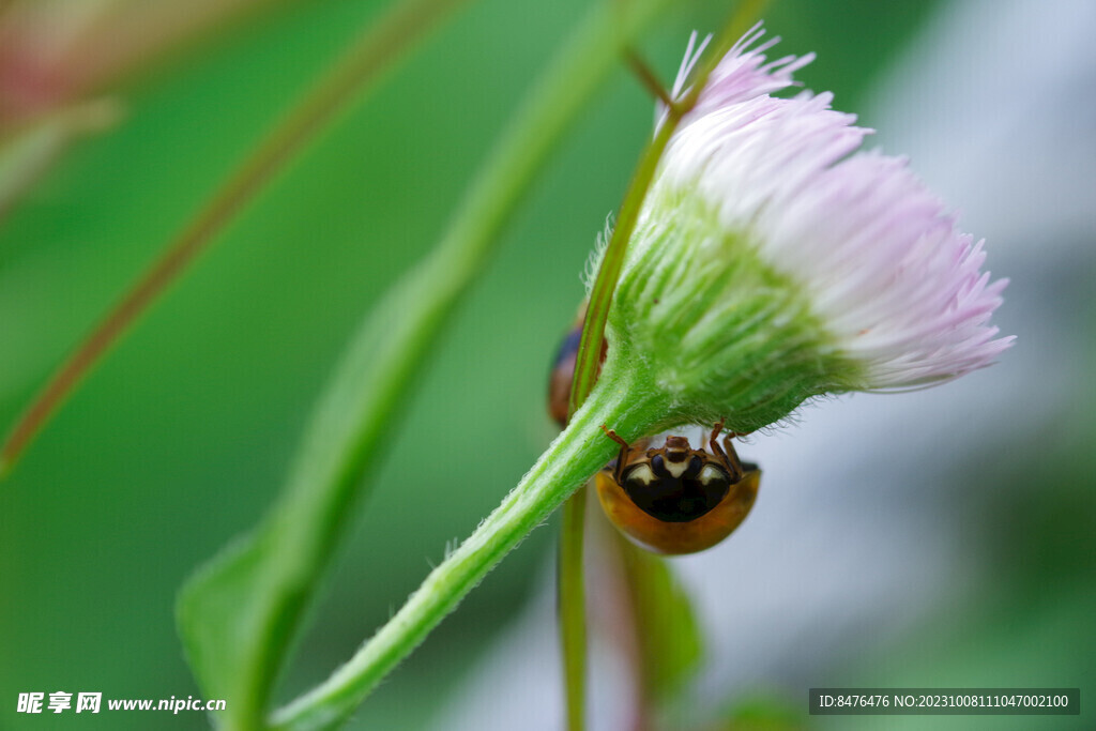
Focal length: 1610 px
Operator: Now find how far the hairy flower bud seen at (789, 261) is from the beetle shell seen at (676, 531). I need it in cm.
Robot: Looks like 1.0 centimeters.
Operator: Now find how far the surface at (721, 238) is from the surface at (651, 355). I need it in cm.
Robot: Looks like 0.5 centimeters.
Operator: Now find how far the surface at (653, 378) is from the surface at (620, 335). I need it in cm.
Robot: Looks like 0.2 centimeters.
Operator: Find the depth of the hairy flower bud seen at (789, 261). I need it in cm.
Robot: It's about 5.1 centimeters away.
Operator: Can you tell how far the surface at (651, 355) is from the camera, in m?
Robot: Roughly 0.053 meters.
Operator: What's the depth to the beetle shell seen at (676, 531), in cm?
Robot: Roughly 5.5 centimeters.
